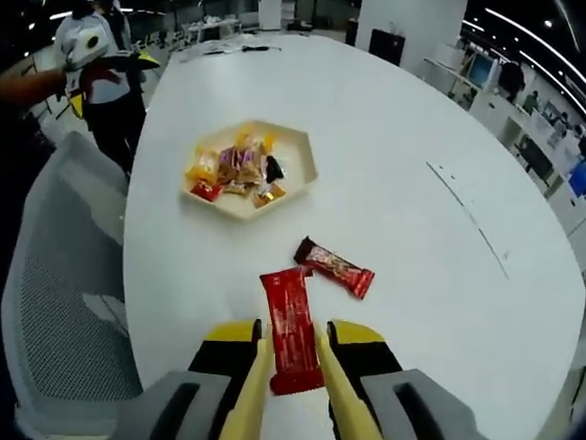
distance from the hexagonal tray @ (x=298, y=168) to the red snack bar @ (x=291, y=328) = 10 in
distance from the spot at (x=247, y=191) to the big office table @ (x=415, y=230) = 10 in
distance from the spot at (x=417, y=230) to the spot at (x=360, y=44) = 132 in
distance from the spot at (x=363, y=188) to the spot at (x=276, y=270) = 7 in
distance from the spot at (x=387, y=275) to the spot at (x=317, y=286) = 4 in
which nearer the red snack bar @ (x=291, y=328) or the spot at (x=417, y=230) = the red snack bar @ (x=291, y=328)
